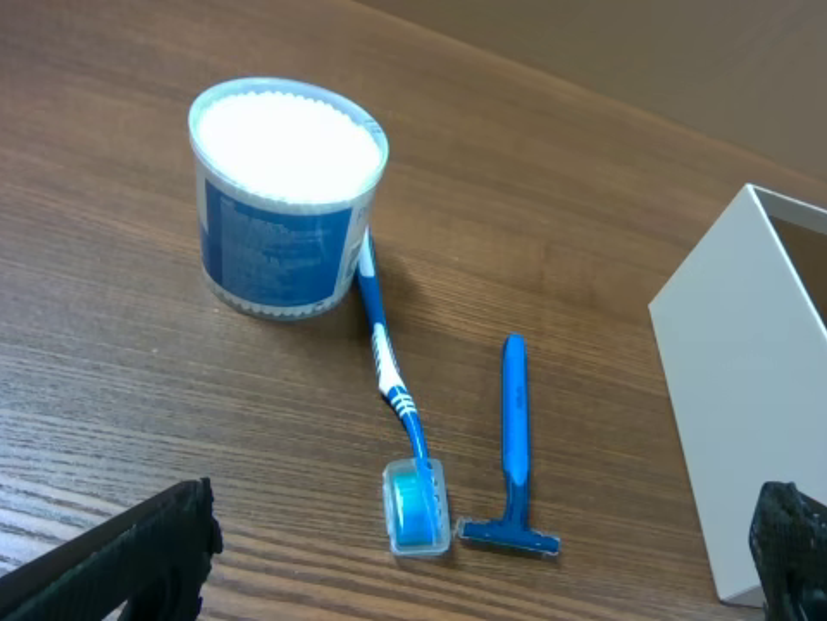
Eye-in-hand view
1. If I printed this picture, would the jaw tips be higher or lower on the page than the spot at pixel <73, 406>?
Lower
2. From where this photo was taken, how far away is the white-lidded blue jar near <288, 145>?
About 23.2 cm
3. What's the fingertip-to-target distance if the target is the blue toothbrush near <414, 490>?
About 14.0 cm
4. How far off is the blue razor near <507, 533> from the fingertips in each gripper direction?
0.9 cm to the right; 11.0 cm down; 9.5 cm forward
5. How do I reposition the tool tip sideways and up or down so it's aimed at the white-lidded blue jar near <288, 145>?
8.3 cm to the left; 3.2 cm up
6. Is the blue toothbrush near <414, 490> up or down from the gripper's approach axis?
Down
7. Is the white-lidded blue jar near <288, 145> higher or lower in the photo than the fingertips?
Higher
